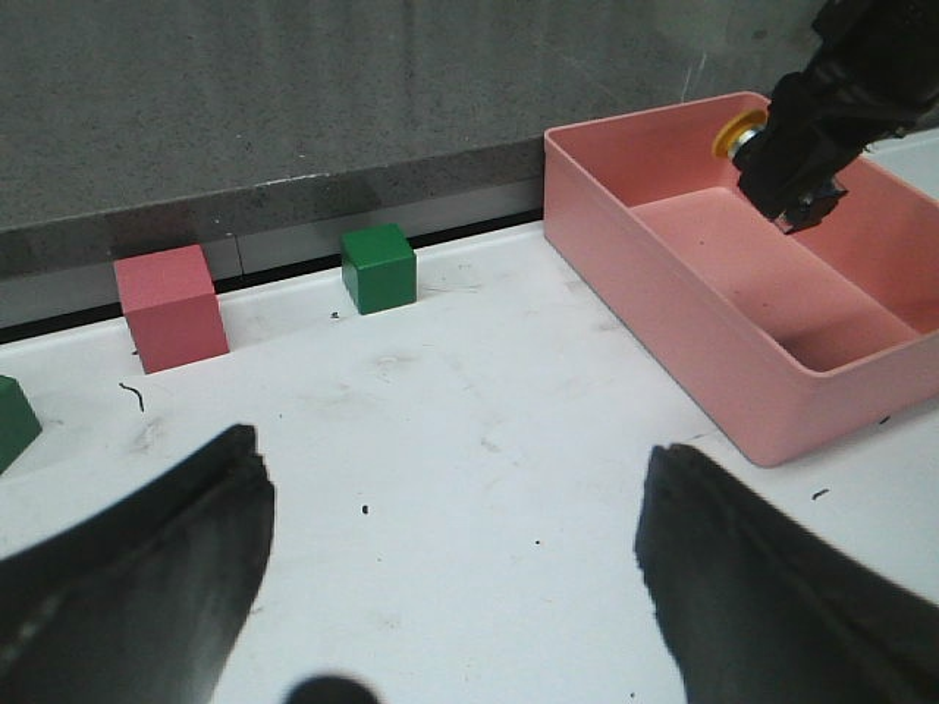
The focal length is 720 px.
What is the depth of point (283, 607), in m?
0.388
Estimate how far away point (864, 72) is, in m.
0.348
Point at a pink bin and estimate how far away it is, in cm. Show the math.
Pixel: (800, 338)
Endpoints: (643, 112), (909, 404)
Apparent size = √((909 - 643)² + (404 - 112)²) = 395 px
Actual size ≈ 31.7 cm
Distance from the camera = focal length · actual size / apparent size = 720 · 31.7 / 395 = 57.8 cm
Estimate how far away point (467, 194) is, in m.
0.626
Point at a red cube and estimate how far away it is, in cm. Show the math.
Pixel: (165, 286)
Endpoints: (156, 252), (184, 363)
Apparent size = √((184 - 156)² + (363 - 252)²) = 114 px
Actual size ≈ 8.2 cm
Distance from the camera = focal length · actual size / apparent size = 720 · 8.2 / 114 = 51.8 cm
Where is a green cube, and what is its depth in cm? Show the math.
Pixel: (379, 263)
Endpoints: (370, 227), (388, 309)
Apparent size = √((388 - 370)² + (309 - 227)²) = 84 px
Actual size ≈ 6.7 cm
Distance from the camera = focal length · actual size / apparent size = 720 · 6.7 / 84 = 57.4 cm
